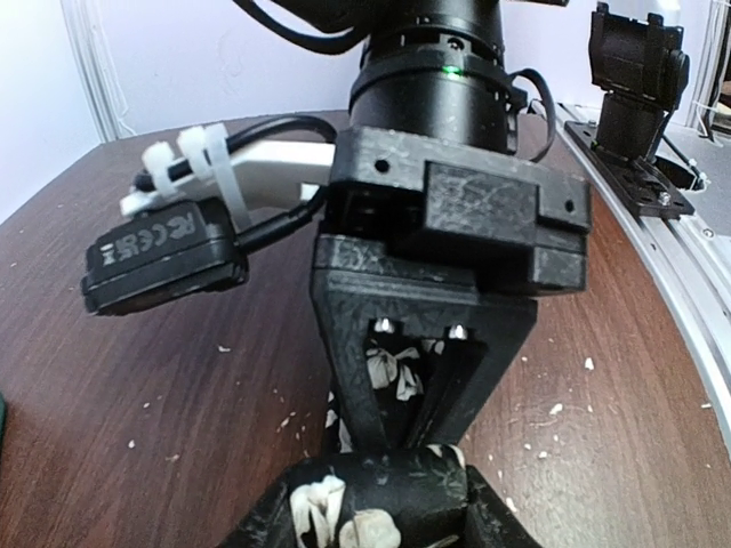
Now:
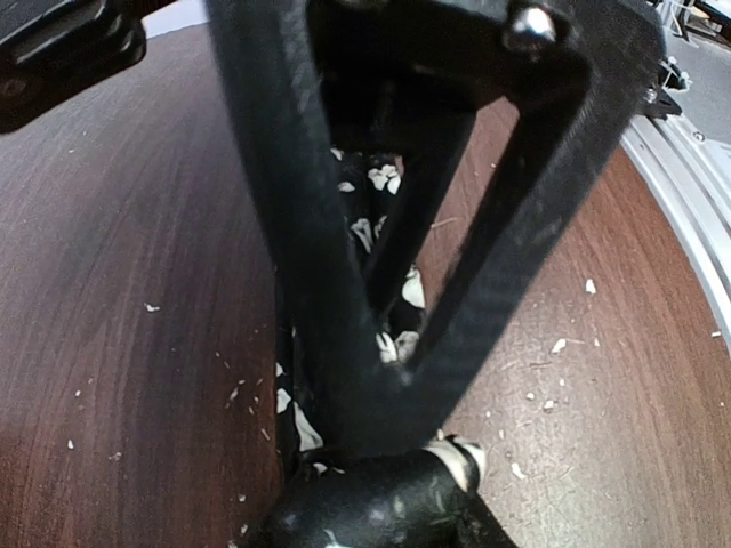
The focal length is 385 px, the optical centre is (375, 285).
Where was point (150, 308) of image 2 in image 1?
[221, 349]
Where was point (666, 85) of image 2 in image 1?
[685, 186]
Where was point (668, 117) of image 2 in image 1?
[681, 217]
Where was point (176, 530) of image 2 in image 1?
[215, 522]
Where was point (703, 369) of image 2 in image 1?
[690, 435]
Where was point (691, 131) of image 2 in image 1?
[701, 229]
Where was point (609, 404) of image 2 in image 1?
[597, 459]
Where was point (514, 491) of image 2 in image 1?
hidden
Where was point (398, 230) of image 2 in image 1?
moved
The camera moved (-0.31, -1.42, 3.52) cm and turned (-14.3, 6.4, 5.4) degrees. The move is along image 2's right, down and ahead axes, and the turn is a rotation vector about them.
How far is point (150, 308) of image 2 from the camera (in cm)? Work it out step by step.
Same point in image 1: (221, 349)
Lens distortion: too large to triangulate
Estimated depth ≈ 14.1 cm
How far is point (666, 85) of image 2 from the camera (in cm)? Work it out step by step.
Same point in image 1: (685, 186)
Lens distortion: too large to triangulate
Estimated depth ≈ 24.7 cm
